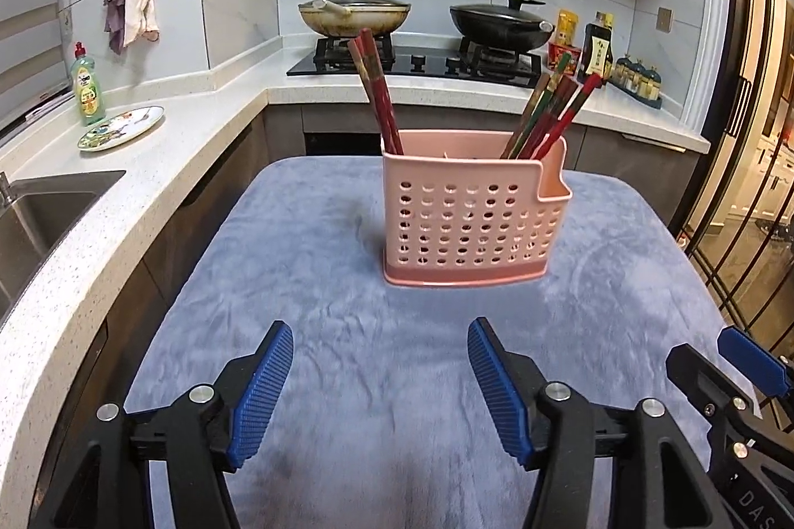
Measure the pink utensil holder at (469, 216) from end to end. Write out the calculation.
Real span ≈ 16.0 cm
Edge pixels: (477, 130), (477, 285)
Span in the image = 285 - 130 = 155 px
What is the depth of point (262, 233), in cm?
42.8
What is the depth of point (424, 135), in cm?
32.4
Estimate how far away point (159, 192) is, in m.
0.379
